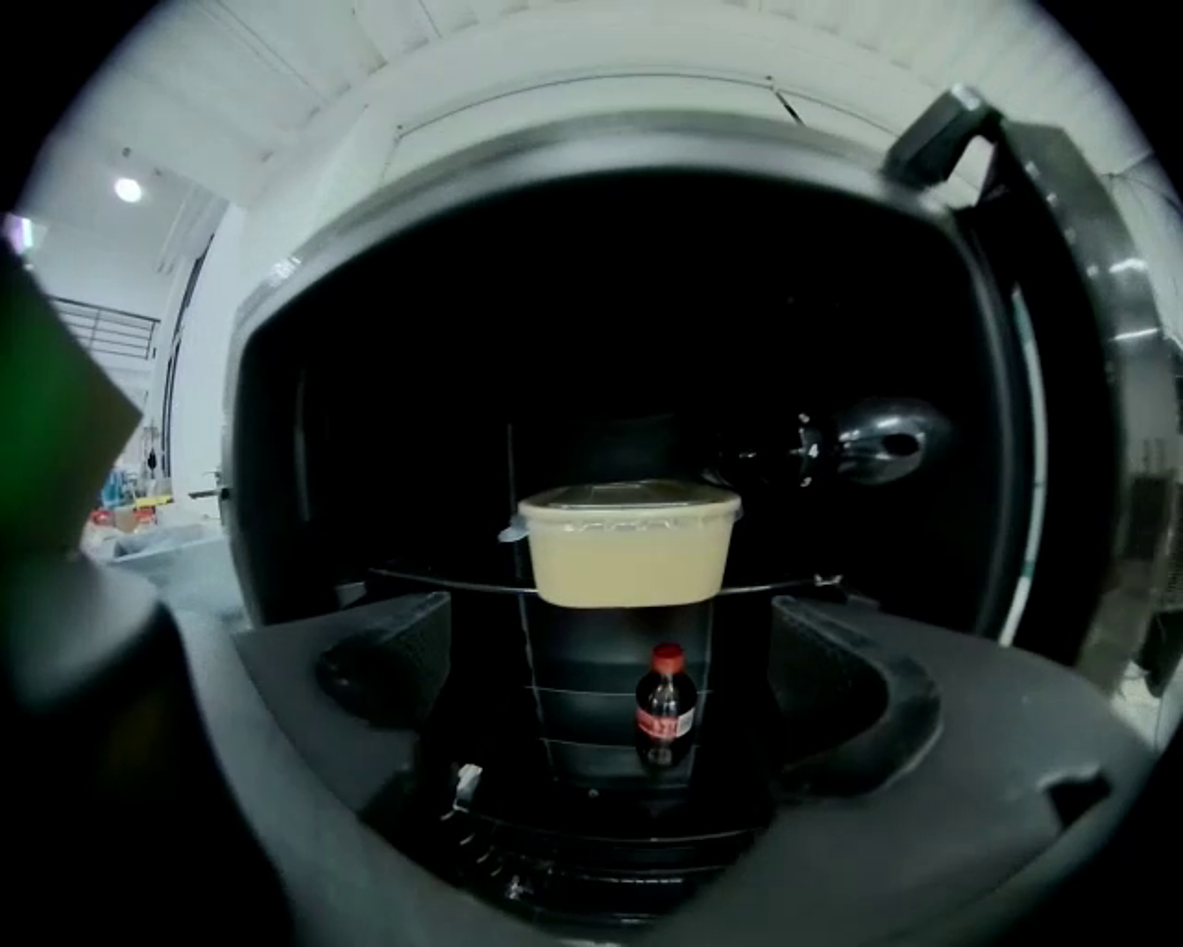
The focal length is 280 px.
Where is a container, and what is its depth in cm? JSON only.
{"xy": [638, 544], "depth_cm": 11.3}
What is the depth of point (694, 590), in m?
0.12
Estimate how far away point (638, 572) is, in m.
0.12
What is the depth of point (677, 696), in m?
0.22
